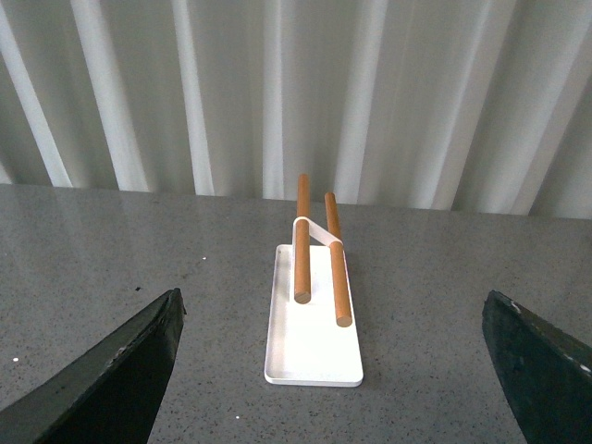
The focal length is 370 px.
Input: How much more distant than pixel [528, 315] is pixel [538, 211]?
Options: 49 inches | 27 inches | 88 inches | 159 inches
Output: 27 inches
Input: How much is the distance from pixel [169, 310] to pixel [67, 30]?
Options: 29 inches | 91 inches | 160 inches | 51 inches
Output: 29 inches
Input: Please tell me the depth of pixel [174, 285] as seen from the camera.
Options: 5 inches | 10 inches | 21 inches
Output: 21 inches
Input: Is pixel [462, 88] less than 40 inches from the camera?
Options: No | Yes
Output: Yes
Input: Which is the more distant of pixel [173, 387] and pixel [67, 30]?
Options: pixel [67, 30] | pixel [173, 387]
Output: pixel [67, 30]
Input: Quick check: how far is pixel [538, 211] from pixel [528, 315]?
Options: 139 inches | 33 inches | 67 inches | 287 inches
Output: 33 inches
